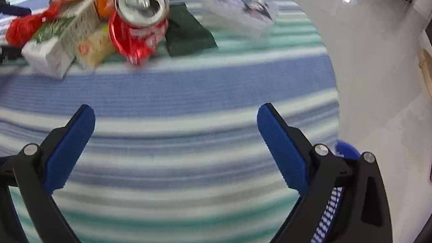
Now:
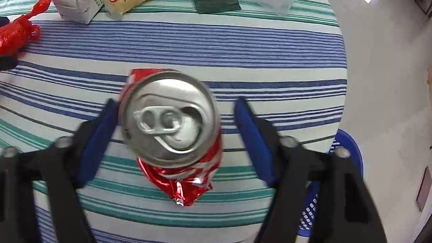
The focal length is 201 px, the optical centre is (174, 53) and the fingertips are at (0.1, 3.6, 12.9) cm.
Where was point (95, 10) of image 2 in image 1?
[67, 63]
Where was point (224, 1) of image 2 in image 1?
[200, 40]
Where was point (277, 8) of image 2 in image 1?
[257, 39]
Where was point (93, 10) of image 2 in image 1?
[65, 63]
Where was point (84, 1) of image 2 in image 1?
[53, 56]
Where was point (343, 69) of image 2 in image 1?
[333, 90]
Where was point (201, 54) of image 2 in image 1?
[180, 101]
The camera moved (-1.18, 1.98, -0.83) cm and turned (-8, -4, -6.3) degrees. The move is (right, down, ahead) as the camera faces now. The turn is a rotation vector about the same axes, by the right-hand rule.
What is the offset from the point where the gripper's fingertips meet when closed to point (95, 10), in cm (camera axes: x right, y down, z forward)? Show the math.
Same point in image 1: (67, 63)
Lens distortion: too large to triangulate
Depth by eye ~ 21.6 cm
Right of the camera ~ -9.1 cm
Down from the camera ~ -5.0 cm
From the fingertips = (right, down, depth) - fingertips = (-9.1, -5.0, 21.6) - (0.1, 3.6, 12.9) = (-9.2, -8.6, 8.7) cm
If I closed now, would that point be between the fingertips? no
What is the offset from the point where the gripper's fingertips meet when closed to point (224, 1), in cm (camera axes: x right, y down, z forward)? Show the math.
Same point in image 1: (200, 40)
Lens distortion: too large to triangulate
Depth by eye ~ 22.3 cm
Right of the camera ~ 5.9 cm
Down from the camera ~ -6.1 cm
From the fingertips = (right, down, depth) - fingertips = (5.9, -6.1, 22.3) - (0.1, 3.6, 12.9) = (5.8, -9.7, 9.4) cm
If I closed now, would that point be between the fingertips? no
